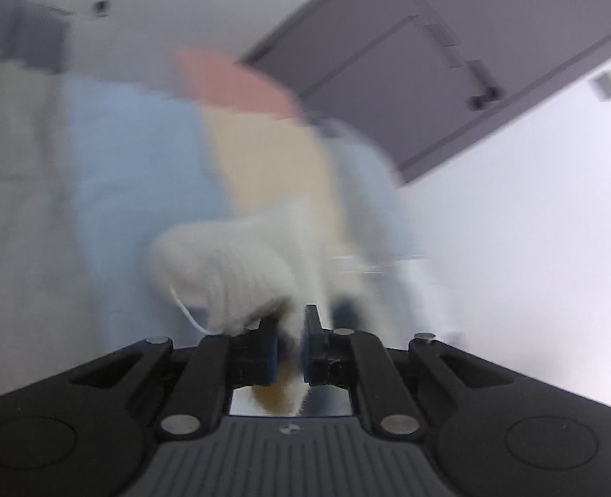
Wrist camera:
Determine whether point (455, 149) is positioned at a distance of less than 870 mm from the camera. no
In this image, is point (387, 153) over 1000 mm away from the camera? yes
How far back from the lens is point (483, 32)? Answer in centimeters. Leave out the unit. 104.5
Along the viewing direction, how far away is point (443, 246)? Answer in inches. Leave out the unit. 46.7
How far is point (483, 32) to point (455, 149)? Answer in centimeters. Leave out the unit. 45.4
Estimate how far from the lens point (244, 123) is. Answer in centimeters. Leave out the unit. 45.1
